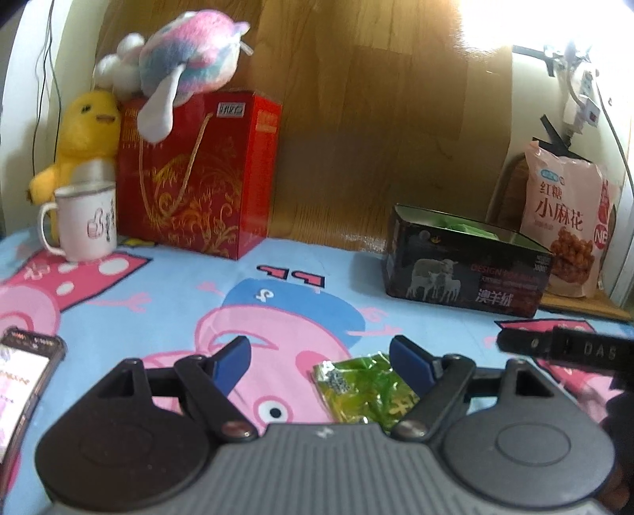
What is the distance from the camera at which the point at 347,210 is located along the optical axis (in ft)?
1.451

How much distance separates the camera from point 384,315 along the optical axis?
270 millimetres

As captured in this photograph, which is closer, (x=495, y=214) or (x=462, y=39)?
(x=462, y=39)

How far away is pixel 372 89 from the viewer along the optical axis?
0.359 metres

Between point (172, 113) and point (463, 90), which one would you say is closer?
point (172, 113)

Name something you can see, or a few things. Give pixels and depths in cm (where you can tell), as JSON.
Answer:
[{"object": "yellow plush duck", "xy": [81, 138]}, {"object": "red gift bag", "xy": [197, 174], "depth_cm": 30.5}, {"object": "white mug", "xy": [85, 226], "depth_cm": 24.8}, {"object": "cartoon-print cloth", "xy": [166, 293], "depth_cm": 24.4}, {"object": "green snack packet", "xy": [363, 390], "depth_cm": 17.4}, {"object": "black open-topped box", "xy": [463, 273], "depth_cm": 29.0}]

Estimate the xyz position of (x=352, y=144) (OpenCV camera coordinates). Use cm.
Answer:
(4.0, -18.6, 39.7)

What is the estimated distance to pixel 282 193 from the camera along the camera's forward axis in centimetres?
43.8

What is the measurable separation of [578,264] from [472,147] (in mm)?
260

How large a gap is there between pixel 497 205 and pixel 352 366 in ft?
1.340

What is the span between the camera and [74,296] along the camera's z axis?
0.204 metres

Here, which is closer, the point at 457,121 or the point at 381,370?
the point at 381,370

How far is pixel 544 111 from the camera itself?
357 mm

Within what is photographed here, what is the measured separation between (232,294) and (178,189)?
0.521 ft

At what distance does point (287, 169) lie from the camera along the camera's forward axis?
0.420 m

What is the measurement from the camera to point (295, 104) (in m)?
0.377

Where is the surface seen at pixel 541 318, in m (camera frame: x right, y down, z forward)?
(0.283, 0.059, 0.304)

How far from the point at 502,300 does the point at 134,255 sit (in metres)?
0.435
